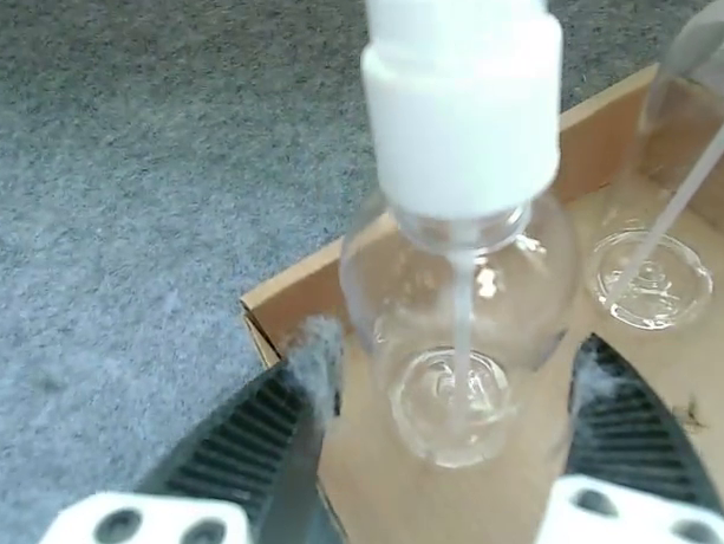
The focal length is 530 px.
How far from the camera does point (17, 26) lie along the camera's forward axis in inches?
12.27

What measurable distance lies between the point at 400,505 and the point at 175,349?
9.4 centimetres

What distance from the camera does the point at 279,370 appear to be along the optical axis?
0.111 meters

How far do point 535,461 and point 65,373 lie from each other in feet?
0.528

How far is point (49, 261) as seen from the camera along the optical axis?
0.714 feet

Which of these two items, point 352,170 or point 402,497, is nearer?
point 402,497

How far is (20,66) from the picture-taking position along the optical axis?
0.290 meters

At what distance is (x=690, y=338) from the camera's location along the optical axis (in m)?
0.165

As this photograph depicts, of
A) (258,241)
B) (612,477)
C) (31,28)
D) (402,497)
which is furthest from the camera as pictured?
(31,28)

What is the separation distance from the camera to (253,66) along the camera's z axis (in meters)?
0.262

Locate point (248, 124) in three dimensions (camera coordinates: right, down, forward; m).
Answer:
(-0.052, -0.067, 0.242)

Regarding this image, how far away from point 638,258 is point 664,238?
1.2cm

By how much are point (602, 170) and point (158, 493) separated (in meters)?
0.176

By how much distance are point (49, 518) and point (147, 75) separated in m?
0.205

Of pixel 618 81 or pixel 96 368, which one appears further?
pixel 618 81

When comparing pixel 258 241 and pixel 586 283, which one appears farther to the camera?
pixel 258 241

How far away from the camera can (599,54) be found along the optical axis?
0.762 feet

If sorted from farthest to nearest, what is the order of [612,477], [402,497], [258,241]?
[258,241] > [402,497] > [612,477]

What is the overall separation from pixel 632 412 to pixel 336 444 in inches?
3.65

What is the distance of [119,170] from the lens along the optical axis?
23.8cm

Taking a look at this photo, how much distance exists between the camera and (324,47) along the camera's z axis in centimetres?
26.2

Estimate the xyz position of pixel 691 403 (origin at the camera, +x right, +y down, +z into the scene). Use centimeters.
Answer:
(9.5, 3.8, 15.5)

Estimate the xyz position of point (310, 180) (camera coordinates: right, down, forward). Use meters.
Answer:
(-0.022, -0.038, 0.220)
